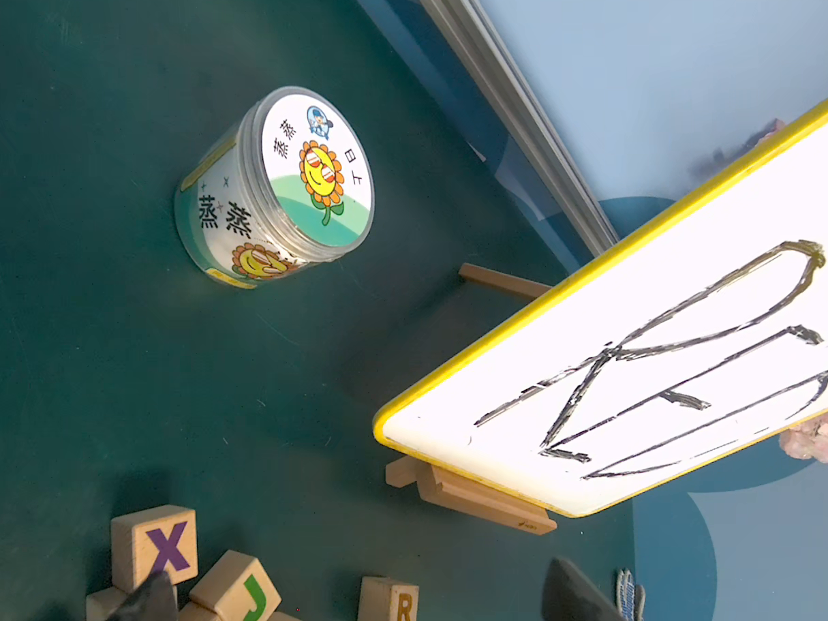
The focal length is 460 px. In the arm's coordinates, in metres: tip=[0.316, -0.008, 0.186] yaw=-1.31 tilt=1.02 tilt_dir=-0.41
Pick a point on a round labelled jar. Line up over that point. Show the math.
Round labelled jar: pixel (277, 195)
Spot straight below the gripper: (87, 504)
Gap right in the image ≈ 0.036 m
Gap up in the image ≈ 0.128 m
Image right, in the arm's axes = (cos(yaw), sin(yaw)) = (cos(-1.31), sin(-1.31)) = (0.258, -0.966)
Image up, in the arm's axes = (-sin(yaw), cos(yaw)) = (0.966, 0.258)
Move = gap right · image right + gap up · image up = 0.036 · (0.258, -0.966) + 0.128 · (0.966, 0.258) = (0.133, -0.002) m
New position = tip + move = (0.316, -0.008) + (0.133, -0.002) = (0.449, -0.010) m
Length of the move = √(0.133² + (-0.002)²) = 0.133 m
Lined up to begin with (within 0.02 m)? 0.133 ≥ 0.02, so no
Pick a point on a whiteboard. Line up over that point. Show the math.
Whiteboard: pixel (726, 326)
Spot straight below the gripper: (87, 504)
Gap right in the image ≈ 0.258 m
Gap up in the image ≈ 0.086 m
Image right, in the arm's axes = (cos(yaw), sin(yaw)) = (cos(-1.31), sin(-1.31)) = (0.258, -0.966)
Image up, in the arm's axes = (-sin(yaw), cos(yaw)) = (0.966, 0.258)
Move = gap right · image right + gap up · image up = 0.258 · (0.258, -0.966) + 0.086 · (0.966, 0.258) = (0.150, -0.227) m
New position = tip + move = (0.316, -0.008) + (0.150, -0.227) = (0.466, -0.235) m
Length of the move = √(0.150² + (-0.227)²) = 0.272 m
Lined up to begin with (within 0.02 m)? 0.272 ≥ 0.02, so no
